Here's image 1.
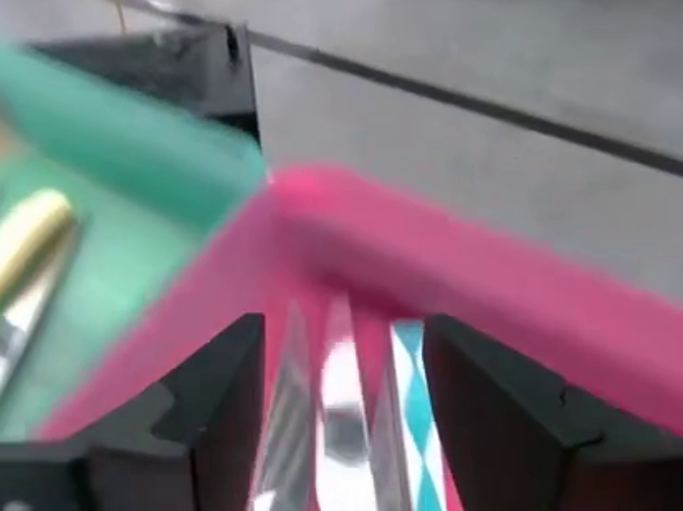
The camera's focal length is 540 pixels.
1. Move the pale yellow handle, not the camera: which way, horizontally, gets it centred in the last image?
right
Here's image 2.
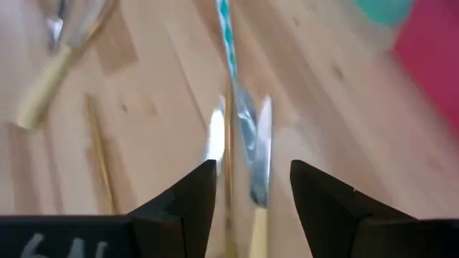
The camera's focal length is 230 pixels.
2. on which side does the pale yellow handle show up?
left
